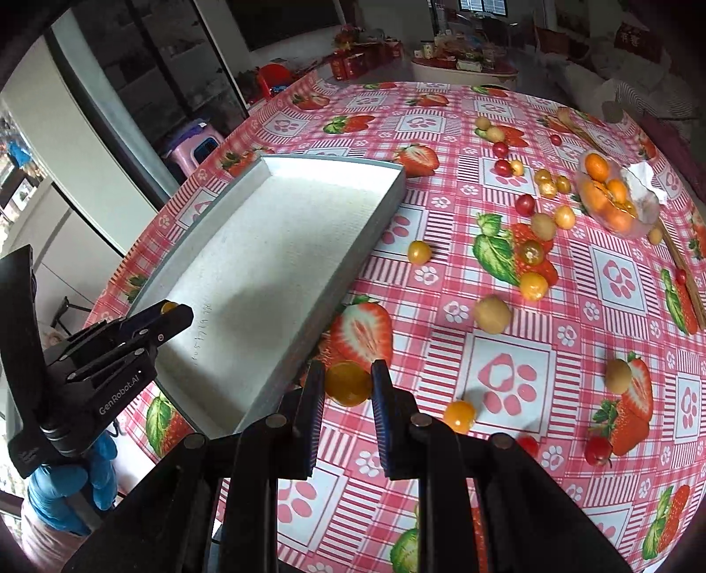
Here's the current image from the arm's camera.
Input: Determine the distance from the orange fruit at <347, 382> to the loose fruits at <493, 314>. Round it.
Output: 12 centimeters.
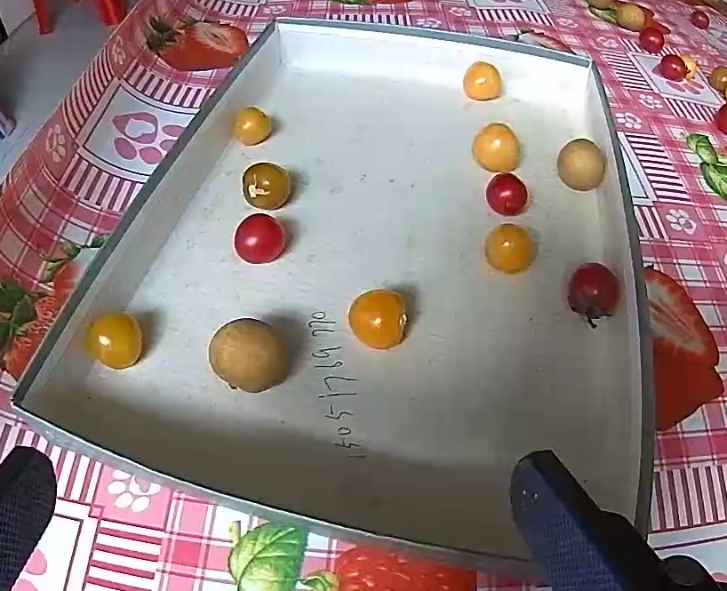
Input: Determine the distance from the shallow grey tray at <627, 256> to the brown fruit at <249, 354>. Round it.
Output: 16 centimeters.
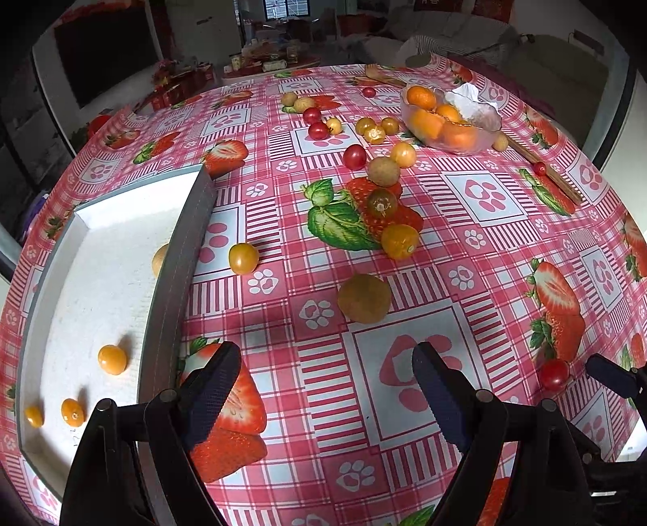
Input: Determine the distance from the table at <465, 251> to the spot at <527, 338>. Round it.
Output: 8 centimeters.
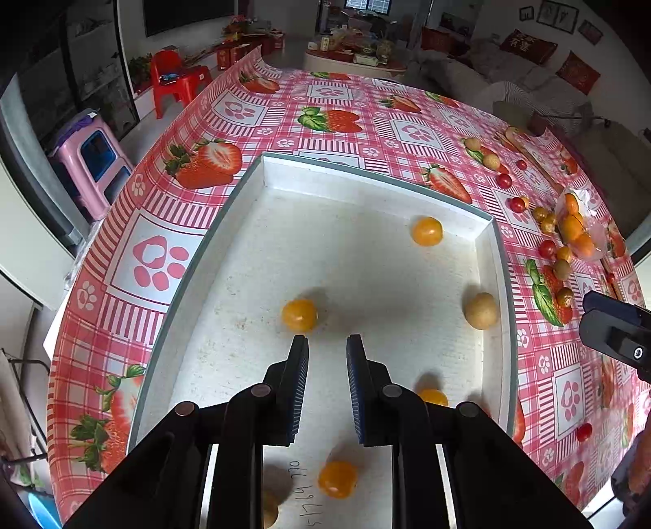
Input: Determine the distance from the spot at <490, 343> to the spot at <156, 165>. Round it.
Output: 30 centimeters.
